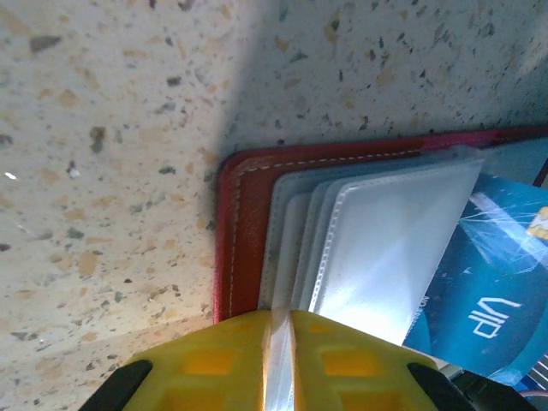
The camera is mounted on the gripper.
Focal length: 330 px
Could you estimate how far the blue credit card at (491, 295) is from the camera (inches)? Somewhere near 4.9in.
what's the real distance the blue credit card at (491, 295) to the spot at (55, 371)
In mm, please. Somewhere around 140mm.
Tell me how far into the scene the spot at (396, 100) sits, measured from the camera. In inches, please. Looks like 3.3in.
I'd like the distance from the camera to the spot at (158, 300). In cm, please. That's 7.6cm.
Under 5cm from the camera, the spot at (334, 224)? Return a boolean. False
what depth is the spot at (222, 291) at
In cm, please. It's about 8.0cm away.
